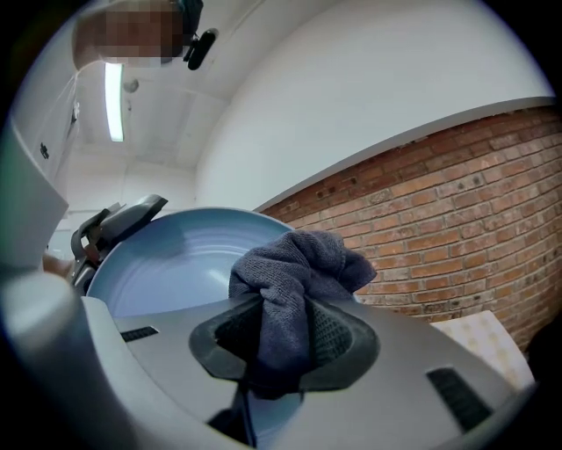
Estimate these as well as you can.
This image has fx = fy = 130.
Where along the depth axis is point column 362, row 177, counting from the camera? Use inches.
Looks like 24.0 inches.
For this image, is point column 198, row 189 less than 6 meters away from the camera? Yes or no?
yes
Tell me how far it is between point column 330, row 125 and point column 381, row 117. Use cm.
approx 24.6 centimeters
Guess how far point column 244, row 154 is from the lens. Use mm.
Depth: 1138 millimeters.
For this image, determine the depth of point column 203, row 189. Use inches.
Maybe 87.1 inches.
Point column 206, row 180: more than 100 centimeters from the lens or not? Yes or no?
yes
